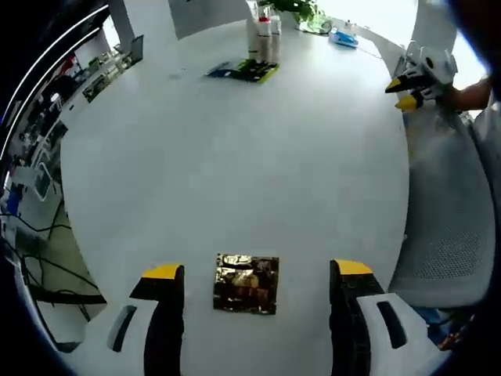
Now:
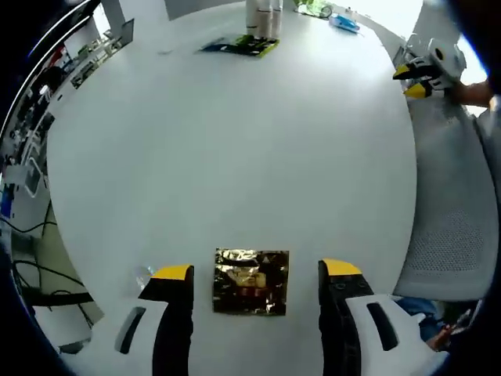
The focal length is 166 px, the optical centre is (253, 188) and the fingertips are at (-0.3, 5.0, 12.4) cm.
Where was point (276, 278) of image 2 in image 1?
[267, 281]
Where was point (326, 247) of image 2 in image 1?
[320, 254]
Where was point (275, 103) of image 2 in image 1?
[273, 126]
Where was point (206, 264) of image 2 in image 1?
[208, 266]
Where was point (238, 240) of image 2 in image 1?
[237, 245]
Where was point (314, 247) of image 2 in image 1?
[308, 253]
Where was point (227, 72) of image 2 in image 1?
[230, 97]
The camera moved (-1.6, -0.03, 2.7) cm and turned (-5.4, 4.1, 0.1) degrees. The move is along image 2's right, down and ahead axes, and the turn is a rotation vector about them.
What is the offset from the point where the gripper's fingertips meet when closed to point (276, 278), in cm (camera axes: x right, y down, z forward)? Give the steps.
Match in image 1: (267, 281)
Lens distortion: large, but it has little effect on this depth
Corrected for the turn = (267, 281) rotated by (5.4, -4.1, -0.1) degrees = (255, 261)
Parallax in x = 255 − 276 = -21 px
Pixels from centre = 255 − 253 = 2 px
Depth = (focal length × move right − pixels from centre × move ahead) ÷ parallax = (166 × (-1.6) − 2 × 2.7) ÷ (-21) = (-265.6 − 5.4) ÷ (-21) = -271 ÷ (-21) = 12.9 cm
Right of the camera ≈ 2.0 cm
Down from the camera ≈ 7.9 cm
From the fingertips = (right, down, depth) − fingertips = (2.0, 7.9, 12.9) − (-0.3, 5.0, 12.4) = (2.3, 2.9, 0.5) cm
Between the fingers? no
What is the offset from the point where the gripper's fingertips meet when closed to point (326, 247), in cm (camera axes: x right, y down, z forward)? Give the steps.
Match in image 1: (320, 254)
Lens distortion: too large to triangulate
Depth by eye ≈ 13.9 cm
Right of the camera ≈ 6.9 cm
Down from the camera ≈ 5.6 cm
From the fingertips = (right, down, depth) − fingertips = (6.9, 5.6, 13.9) − (-0.3, 5.0, 12.4) = (7.2, 0.6, 1.5) cm
Between the fingers? no
